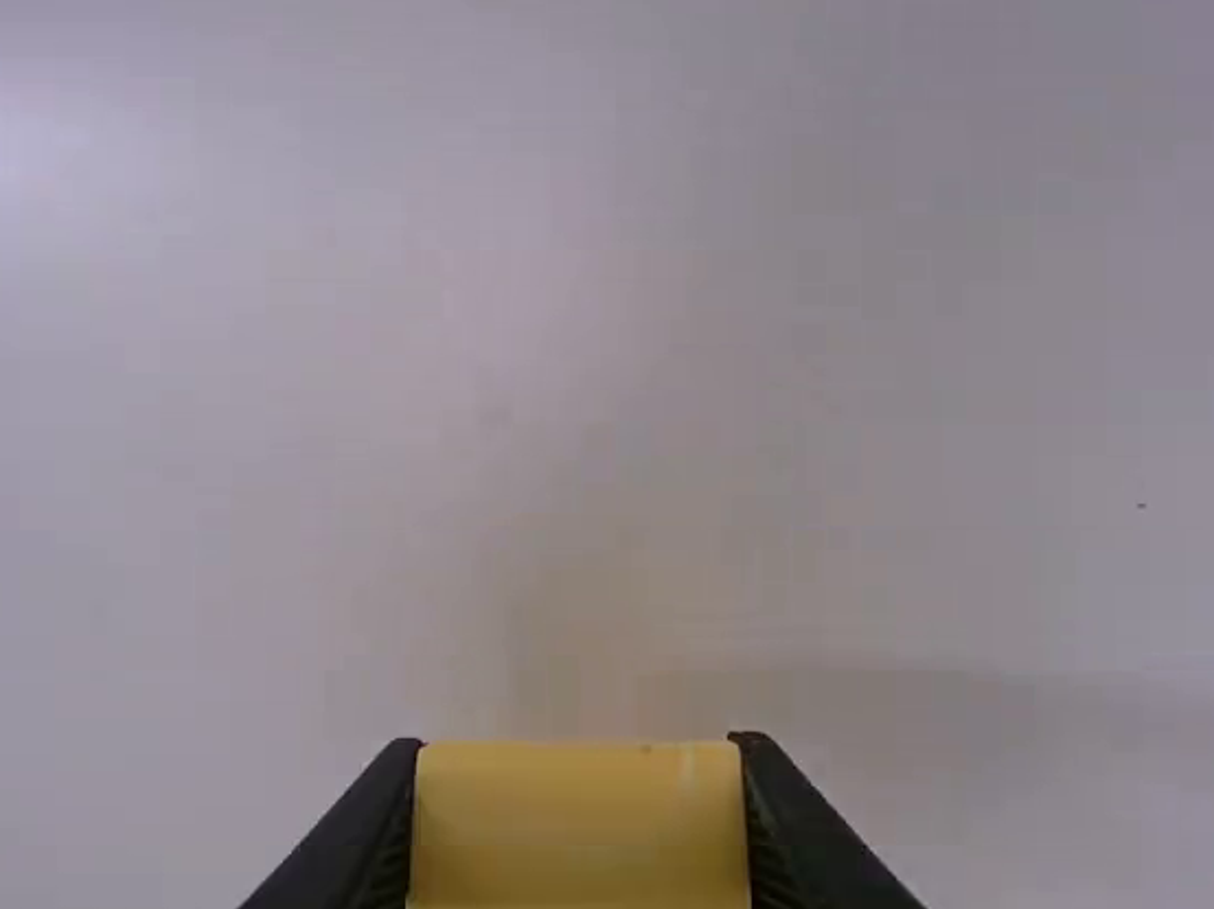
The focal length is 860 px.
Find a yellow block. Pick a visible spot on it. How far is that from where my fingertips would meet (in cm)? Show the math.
Where the fingertips would meet: at (589, 785), depth ~ 9.5 cm
Yellow block: at (568, 864), depth ~ 8.2 cm
Ahead = object depth - fingertip depth = 8.2 - 9.5 = -1.3 cm
Right of the fingertips ~ -0.2 cm
Down from the fingertips ~ 0.3 cm
Straight-line distance = sqrt(ahead**2 + right**2 + down**2) = sqrt((-1.3)**2 + (-0.2)**2 + 0.3**2) = 1.3 cm
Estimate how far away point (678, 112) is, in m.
0.098
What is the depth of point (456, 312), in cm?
10.9
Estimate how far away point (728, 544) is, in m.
0.112
